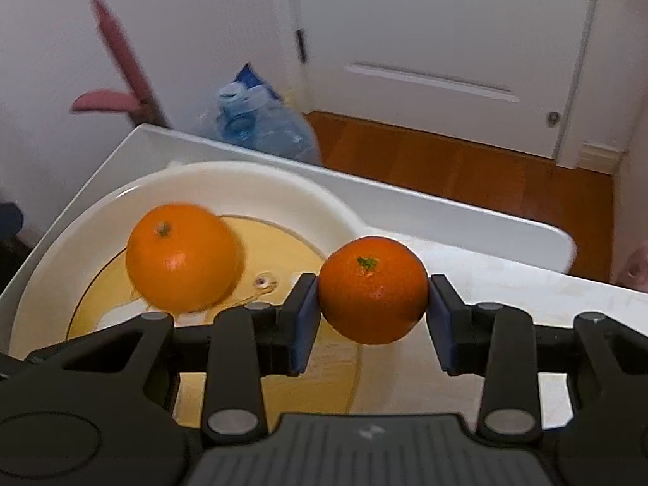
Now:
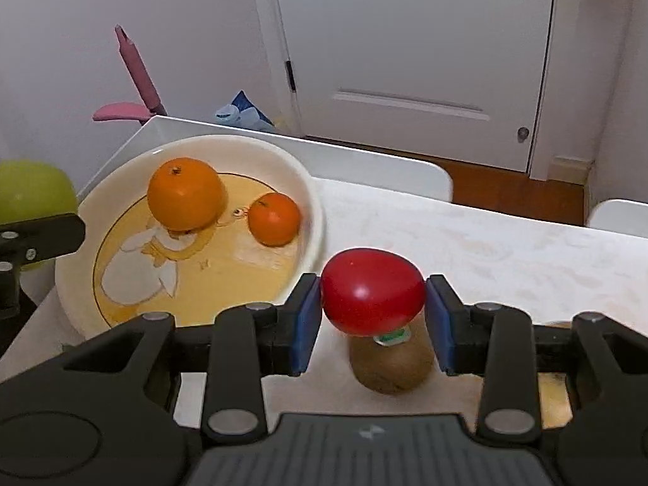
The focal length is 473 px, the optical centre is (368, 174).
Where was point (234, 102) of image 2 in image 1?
[239, 77]
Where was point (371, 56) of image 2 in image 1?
[391, 27]
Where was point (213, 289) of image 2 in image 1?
hidden
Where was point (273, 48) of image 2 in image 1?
[283, 14]
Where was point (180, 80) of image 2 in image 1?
[179, 51]
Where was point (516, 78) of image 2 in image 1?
[550, 59]
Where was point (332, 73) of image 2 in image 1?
[347, 44]
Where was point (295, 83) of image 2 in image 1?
[306, 54]
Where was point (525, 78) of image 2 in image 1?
[560, 60]
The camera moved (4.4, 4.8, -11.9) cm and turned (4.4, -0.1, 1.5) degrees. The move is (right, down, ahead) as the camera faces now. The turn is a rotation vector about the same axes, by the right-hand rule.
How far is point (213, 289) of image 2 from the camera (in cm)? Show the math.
Same point in image 1: hidden, so can't triangulate
Depth by eye: about 30.3 cm
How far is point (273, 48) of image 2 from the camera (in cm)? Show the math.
Same point in image 1: (283, 14)
Lens distortion: too large to triangulate
Depth by eye: about 141.3 cm
